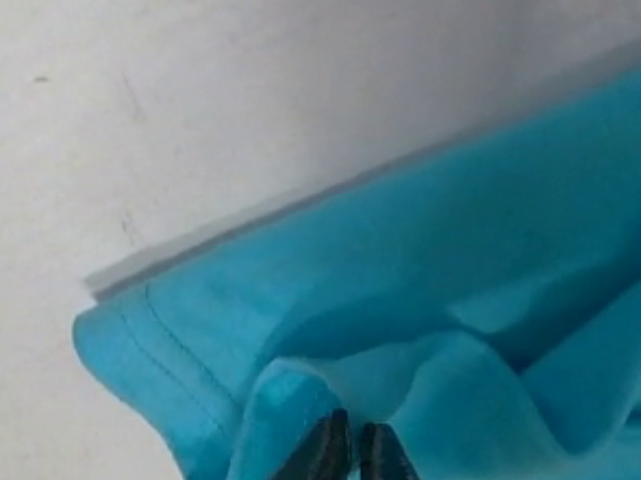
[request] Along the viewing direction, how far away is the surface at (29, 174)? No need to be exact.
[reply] 16 centimetres
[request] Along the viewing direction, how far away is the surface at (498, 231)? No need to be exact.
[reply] 15 centimetres
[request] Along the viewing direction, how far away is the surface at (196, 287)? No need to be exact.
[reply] 17 centimetres
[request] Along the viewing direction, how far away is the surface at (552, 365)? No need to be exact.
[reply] 16 centimetres
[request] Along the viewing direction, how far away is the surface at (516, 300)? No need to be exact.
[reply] 16 centimetres
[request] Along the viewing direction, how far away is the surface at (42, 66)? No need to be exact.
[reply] 15 centimetres
